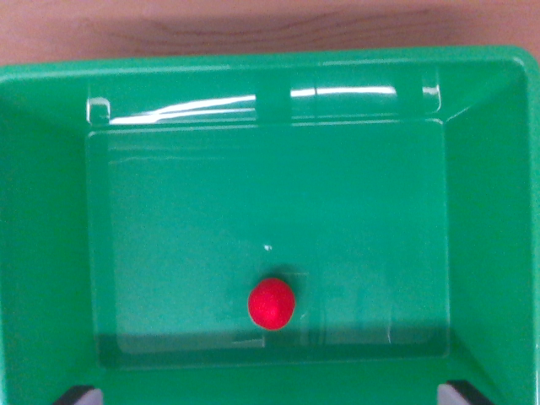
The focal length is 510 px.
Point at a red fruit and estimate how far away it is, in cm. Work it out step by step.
Pixel: (271, 301)
Opposite edges: (260, 326), (283, 280)
Size in the image = sqrt((283 - 260)^2 + (326 - 280)^2) = 51 px
Actual size ≈ 3.1 cm
Depth = focal length * actual size / size in the image = 510 * 3.1 / 51 = 31.0 cm
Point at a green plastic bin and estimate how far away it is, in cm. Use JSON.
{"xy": [366, 177], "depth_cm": 32.5}
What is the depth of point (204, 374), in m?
0.329
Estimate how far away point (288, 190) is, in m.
0.326
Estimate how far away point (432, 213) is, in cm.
32.6
